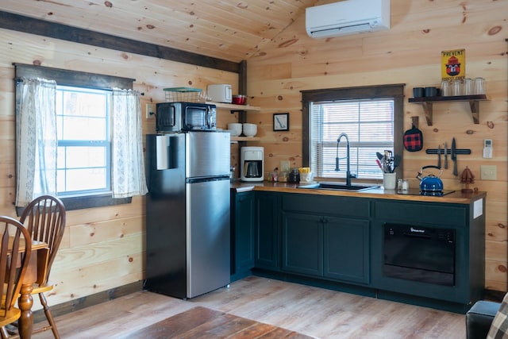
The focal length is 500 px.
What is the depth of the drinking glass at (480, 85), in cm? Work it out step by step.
Edges: (479, 77), (480, 94)
Actual span ≈ 13.8 cm
Apparent span = √((480 - 479)² + (94 - 77)²) = 17 px
Distance from the camera = focal length · actual span / apparent span = 500 · 13.8 / 17 = 405.9 cm
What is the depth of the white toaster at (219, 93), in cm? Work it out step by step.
Edges: (206, 93), (232, 93)
Actual span ≈ 25.4 cm
Apparent span = 232 - 206 = 26 px
Distance from the camera = focal length · actual span / apparent span = 500 · 25.4 / 26 = 488.5 cm
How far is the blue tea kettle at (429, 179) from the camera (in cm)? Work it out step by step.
Edges: (429, 164), (429, 192)
Actual span ≈ 22.4 cm
Apparent span = 192 - 164 = 28 px
Distance from the camera = focal length · actual span / apparent span = 500 · 22.4 / 28 = 400.0 cm
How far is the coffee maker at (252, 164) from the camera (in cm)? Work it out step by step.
Edges: (252, 146), (252, 181)
Actual span ≈ 36.5 cm
Apparent span = 181 - 146 = 35 px
Distance from the camera = focal length · actual span / apparent span = 500 · 36.5 / 35 = 521.4 cm
